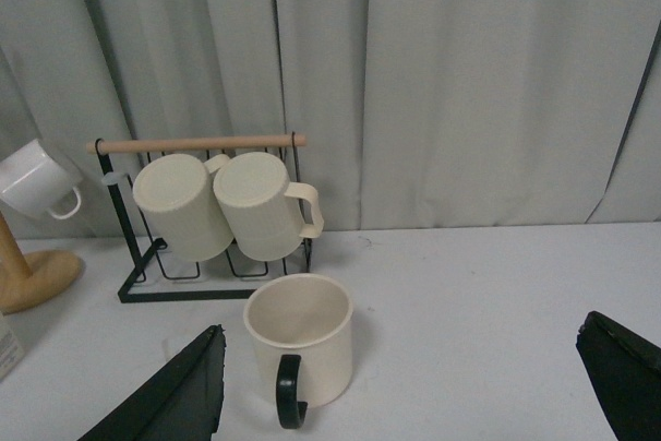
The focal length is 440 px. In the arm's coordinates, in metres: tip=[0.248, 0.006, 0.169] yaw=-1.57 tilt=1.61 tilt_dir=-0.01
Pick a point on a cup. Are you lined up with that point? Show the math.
Cup: pixel (299, 312)
Where the gripper would land if lowered vertically: below the image
Error right in the image ~ -0.065 m
Error up in the image ~ 0.271 m
Image right, in the arm's axes = (cos(yaw), sin(yaw)) = (cos(-1.57), sin(-1.57)) = (0.001, -1.000)
Image up, in the arm's axes = (-sin(yaw), cos(yaw)) = (1.000, 0.001)
Move = error right * image right + error up * image up = -0.065 * (0.001, -1.000) + 0.271 * (1.000, 0.001) = (0.271, 0.065) m
Goal = tip + move = (0.248, 0.006) + (0.271, 0.065) = (0.519, 0.071) m
Distance to move = sqrt(0.271**2 + 0.065**2) = 0.279 m
Lined up (within 0.02 m)? 0.279 >= 0.02, so no
